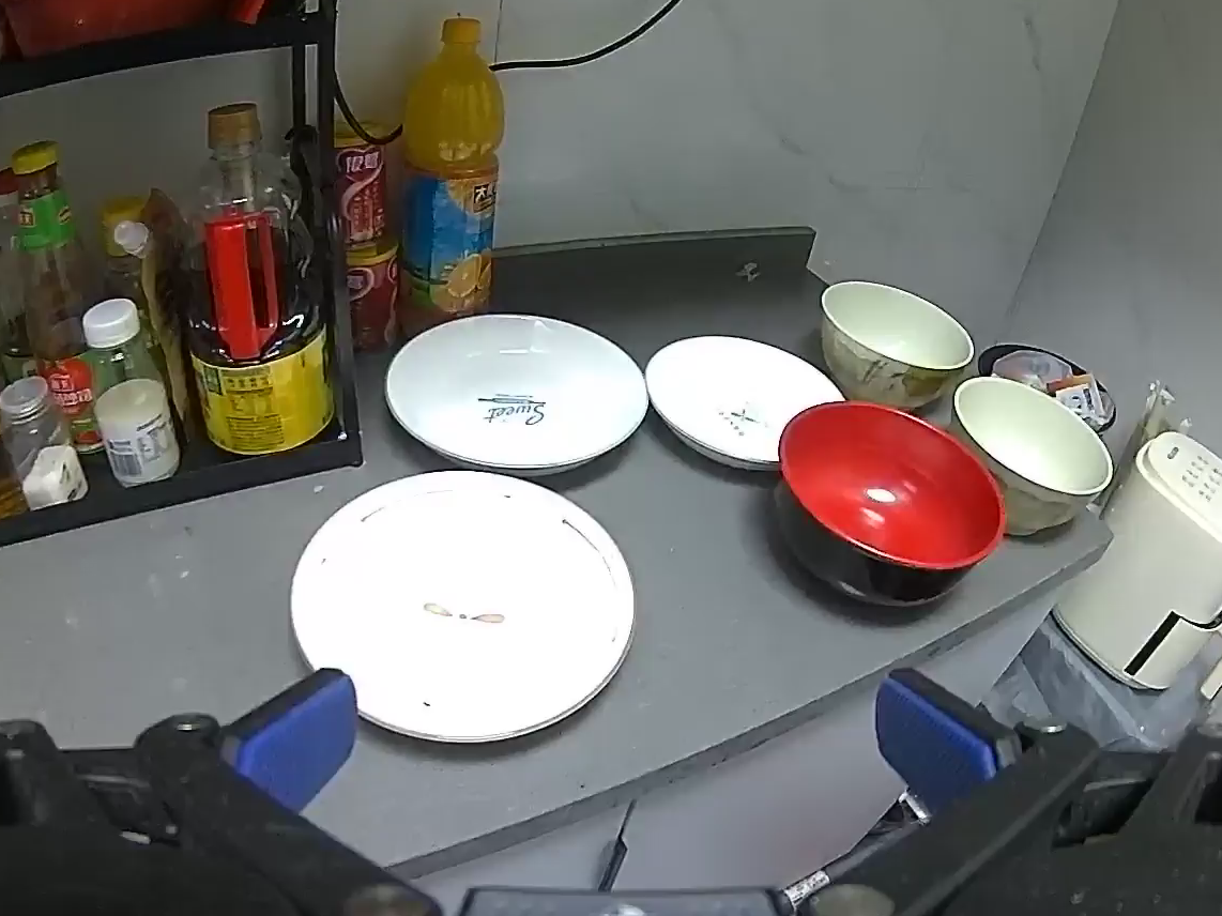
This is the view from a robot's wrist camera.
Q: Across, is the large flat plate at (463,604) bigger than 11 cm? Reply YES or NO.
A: YES
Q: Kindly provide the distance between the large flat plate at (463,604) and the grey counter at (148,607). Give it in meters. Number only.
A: 0.209
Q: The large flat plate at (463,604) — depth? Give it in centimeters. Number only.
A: 47.9
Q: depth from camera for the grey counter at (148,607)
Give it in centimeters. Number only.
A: 44.3
